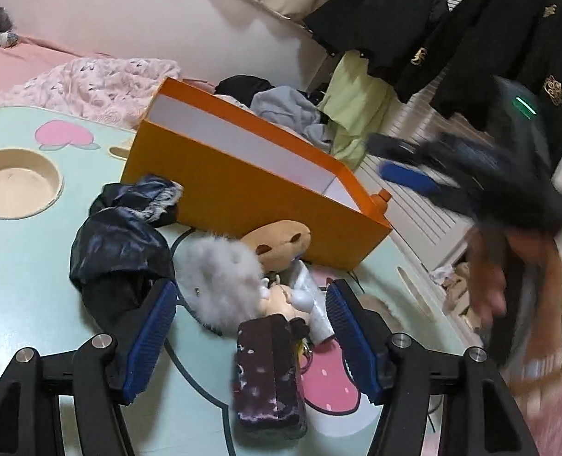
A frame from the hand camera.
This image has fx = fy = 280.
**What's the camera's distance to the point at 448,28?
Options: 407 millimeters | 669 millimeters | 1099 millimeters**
669 millimeters

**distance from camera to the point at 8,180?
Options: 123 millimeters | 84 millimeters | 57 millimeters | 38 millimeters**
123 millimeters

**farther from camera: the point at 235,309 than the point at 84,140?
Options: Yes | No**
No

